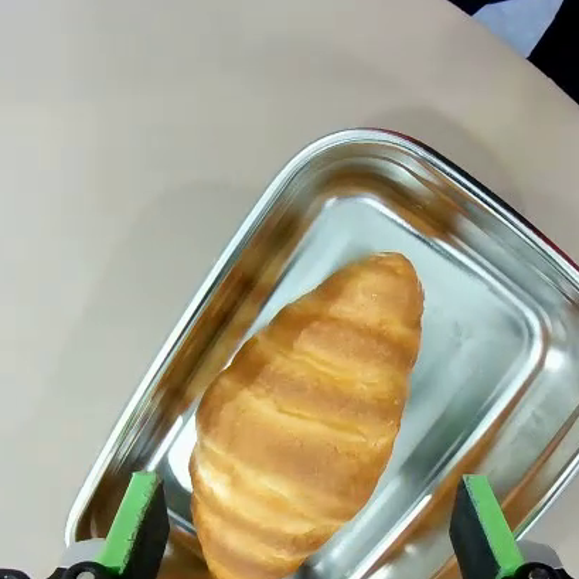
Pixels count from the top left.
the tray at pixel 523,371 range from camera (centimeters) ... 18.8
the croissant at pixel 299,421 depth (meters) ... 0.157
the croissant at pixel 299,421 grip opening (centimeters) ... 6.4
